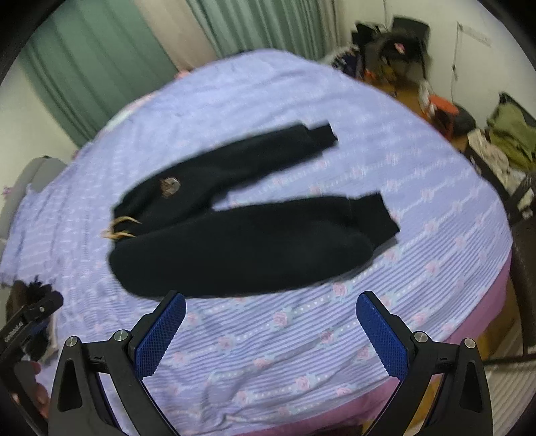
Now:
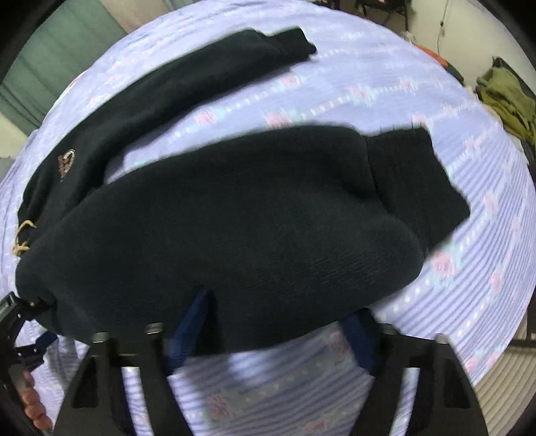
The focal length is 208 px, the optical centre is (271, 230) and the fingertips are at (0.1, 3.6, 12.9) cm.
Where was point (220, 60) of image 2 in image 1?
[285, 146]
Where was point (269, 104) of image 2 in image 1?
[311, 179]
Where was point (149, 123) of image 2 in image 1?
[242, 177]
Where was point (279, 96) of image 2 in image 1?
[316, 174]
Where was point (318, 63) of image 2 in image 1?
[338, 149]
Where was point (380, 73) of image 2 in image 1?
[373, 154]
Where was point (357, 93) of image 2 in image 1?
[356, 171]
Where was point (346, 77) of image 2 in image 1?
[352, 160]
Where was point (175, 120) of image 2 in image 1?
[258, 178]
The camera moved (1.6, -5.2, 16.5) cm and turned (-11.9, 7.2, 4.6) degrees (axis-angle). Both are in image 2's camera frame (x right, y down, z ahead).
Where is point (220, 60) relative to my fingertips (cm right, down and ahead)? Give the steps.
Match in image 1: (285, 146)
Lens distortion: too large to triangulate
Estimated depth ≈ 14.8 cm
Right of the camera ≈ -5.0 cm
Down from the camera ≈ -16.6 cm
From the fingertips = (right, down, depth) - fingertips = (-5.0, -16.6, 14.8) - (0.1, 3.6, 12.9) = (-5.1, -20.2, 1.9) cm
Would closing now pinch that exact spot? no
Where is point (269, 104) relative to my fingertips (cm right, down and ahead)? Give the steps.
Match in image 1: (311, 179)
Lens distortion: too large to triangulate
Estimated depth ≈ 15.0 cm
Right of the camera ≈ -0.2 cm
Down from the camera ≈ -10.5 cm
From the fingertips = (right, down, depth) - fingertips = (-0.2, -10.5, 15.0) - (0.1, 3.6, 12.9) = (-0.3, -14.1, 2.1) cm
Would closing now pinch that exact spot? no
